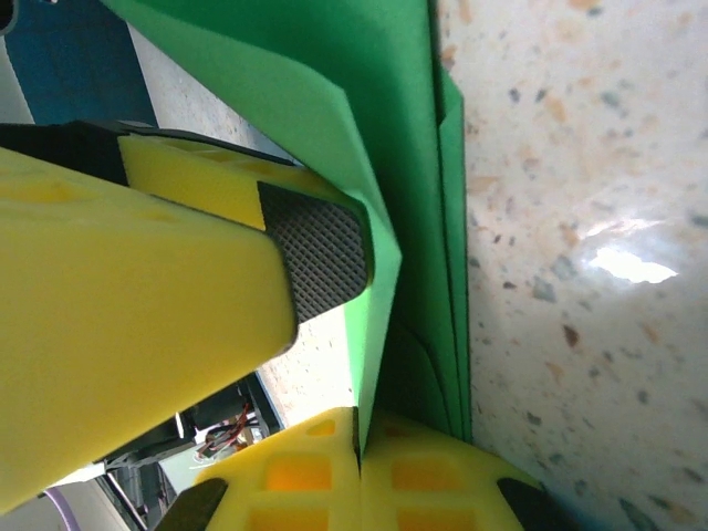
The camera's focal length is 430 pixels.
- how far to the green sheet @ (372,52) from the fingertips
A rough figure will do.
- around 7 centimeters
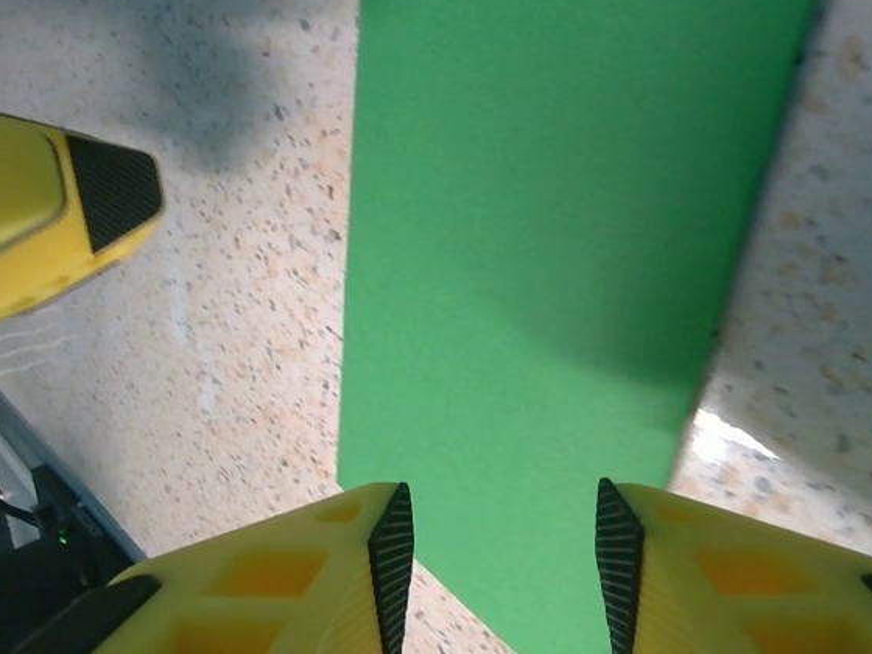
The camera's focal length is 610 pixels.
- how far to the green paper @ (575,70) from the fingertips
A rough figure will do.
- around 8 centimeters
